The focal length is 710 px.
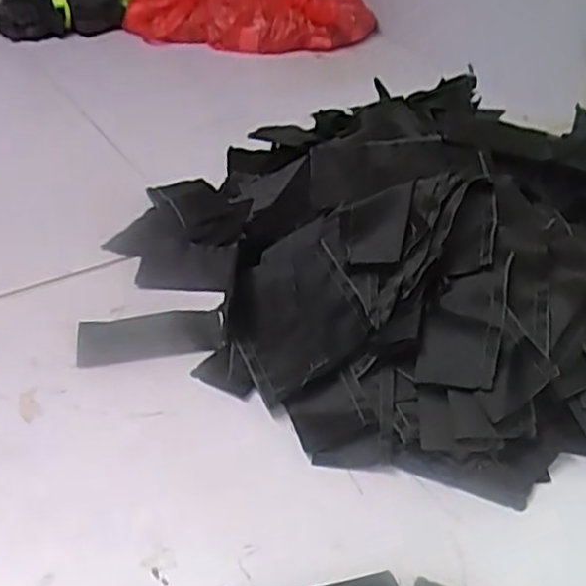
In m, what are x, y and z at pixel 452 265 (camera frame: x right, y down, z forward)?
(0.118, -0.020, 0.520)

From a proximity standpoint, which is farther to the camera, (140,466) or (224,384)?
(224,384)

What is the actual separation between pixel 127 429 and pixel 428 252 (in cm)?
25.2

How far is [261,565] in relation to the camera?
0.415 m

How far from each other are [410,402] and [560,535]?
12.8cm

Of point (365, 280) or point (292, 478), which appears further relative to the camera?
point (365, 280)

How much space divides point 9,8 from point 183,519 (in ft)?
4.014

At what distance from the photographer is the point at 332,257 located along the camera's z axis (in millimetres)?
565

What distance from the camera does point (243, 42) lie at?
1.223 m

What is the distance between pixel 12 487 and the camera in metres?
0.471

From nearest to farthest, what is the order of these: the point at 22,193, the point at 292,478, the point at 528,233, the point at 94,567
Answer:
the point at 94,567, the point at 292,478, the point at 528,233, the point at 22,193

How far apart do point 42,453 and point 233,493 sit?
0.140 meters

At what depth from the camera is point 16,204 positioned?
1239mm

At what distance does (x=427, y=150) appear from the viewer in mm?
608

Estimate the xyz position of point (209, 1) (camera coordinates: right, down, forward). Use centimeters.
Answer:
(-15.1, -53.3, 132.4)

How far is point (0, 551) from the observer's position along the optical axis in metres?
0.433

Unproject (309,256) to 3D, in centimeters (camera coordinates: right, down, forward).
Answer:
(1.4, -3.1, 59.1)

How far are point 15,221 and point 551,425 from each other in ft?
3.391

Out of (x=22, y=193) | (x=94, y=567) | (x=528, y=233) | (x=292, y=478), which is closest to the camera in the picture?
(x=94, y=567)

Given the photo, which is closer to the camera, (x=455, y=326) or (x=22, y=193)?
(x=455, y=326)

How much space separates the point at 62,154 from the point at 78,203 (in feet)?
0.338

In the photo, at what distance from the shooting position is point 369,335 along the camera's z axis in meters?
0.511

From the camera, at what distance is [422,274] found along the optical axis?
51.4cm
